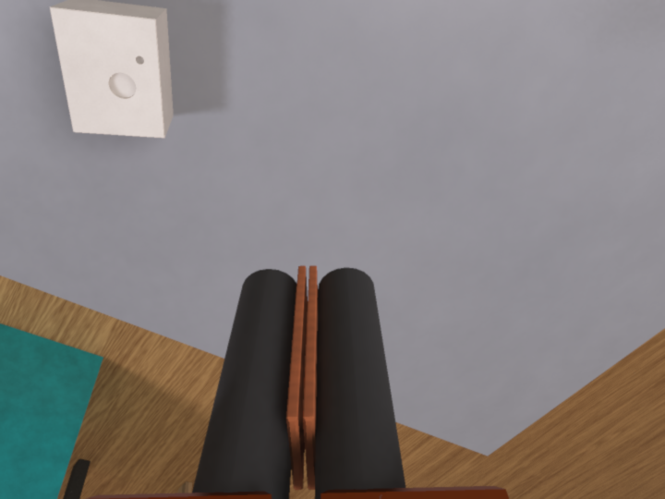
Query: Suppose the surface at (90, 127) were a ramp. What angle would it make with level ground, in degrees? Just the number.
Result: 0
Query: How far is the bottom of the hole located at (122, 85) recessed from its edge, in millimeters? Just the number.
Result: 3
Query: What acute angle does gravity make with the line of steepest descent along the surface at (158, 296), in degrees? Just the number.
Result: 90
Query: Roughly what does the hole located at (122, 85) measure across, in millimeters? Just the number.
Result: 15
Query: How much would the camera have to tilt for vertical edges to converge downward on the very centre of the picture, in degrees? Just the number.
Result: 36
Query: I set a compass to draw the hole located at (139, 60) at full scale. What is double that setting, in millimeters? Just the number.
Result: 5
